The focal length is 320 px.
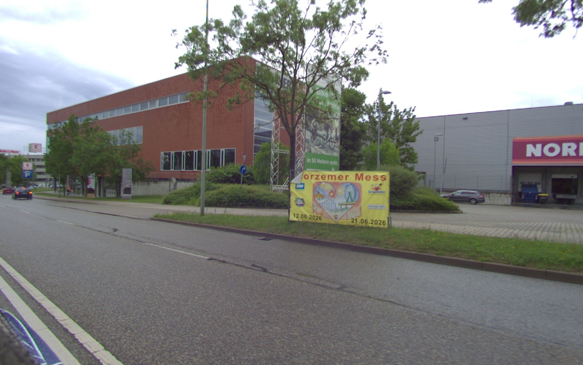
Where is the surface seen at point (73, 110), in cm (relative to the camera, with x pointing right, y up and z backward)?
(-4380, 1405, -6241)

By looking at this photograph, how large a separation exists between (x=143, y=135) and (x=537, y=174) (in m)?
58.3

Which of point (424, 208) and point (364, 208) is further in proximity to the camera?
point (424, 208)

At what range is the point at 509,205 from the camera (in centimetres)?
3935

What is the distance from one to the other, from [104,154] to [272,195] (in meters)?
27.7

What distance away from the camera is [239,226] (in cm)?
1160

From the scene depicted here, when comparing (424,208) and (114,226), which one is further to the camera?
(424,208)

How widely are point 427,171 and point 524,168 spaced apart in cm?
1319

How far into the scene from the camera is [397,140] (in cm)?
3034

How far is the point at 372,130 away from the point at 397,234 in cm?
2805

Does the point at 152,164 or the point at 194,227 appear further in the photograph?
the point at 152,164

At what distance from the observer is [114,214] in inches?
768

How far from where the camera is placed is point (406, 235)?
8558mm

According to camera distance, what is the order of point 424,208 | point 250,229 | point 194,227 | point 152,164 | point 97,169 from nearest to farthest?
1. point 250,229
2. point 194,227
3. point 424,208
4. point 97,169
5. point 152,164

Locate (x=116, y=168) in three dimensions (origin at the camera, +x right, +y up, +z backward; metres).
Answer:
(-20.71, 1.62, -36.85)

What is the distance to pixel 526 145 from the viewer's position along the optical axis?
43.3m

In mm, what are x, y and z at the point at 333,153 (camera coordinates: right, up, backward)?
(3025, 2066, -23304)

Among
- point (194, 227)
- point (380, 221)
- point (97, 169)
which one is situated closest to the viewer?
point (380, 221)

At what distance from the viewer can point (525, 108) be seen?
1708 inches

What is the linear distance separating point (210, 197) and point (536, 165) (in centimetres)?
4330

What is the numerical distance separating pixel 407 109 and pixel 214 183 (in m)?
20.4

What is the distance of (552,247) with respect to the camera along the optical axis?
6.95 metres

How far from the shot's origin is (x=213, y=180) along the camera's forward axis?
28.7 metres
